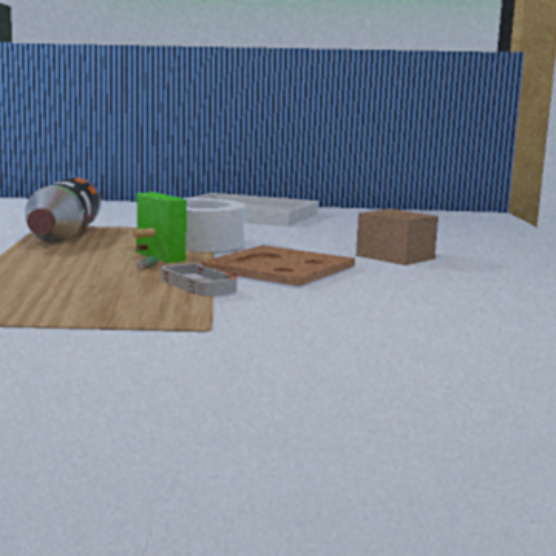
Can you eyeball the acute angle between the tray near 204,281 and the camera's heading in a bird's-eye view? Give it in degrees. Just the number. 38
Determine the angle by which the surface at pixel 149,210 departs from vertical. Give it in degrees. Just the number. 0
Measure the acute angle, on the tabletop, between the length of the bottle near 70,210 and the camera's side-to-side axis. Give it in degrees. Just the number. 89
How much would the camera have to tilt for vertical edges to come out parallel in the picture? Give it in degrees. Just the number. 13
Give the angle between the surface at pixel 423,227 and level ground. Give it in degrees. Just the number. 89
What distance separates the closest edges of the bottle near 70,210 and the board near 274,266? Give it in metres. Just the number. 0.189
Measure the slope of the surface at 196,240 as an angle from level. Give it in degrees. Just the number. 90
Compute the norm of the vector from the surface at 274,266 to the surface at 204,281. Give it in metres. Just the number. 0.118
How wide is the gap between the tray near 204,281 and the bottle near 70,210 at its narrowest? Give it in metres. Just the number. 0.186
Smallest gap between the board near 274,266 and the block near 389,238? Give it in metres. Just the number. 0.054
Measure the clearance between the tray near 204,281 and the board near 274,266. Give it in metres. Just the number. 0.028
